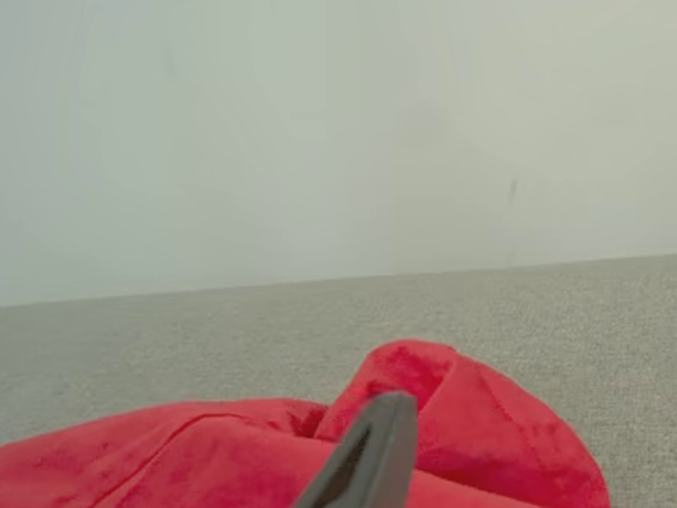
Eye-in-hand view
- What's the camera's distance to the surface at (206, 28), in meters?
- 0.697m
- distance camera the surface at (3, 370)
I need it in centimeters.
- 49.4cm
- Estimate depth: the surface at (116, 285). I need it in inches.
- 32.7in
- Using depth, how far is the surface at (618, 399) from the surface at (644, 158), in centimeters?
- 34.7cm
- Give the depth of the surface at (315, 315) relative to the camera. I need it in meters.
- 0.466m
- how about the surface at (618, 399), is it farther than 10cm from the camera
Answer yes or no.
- yes
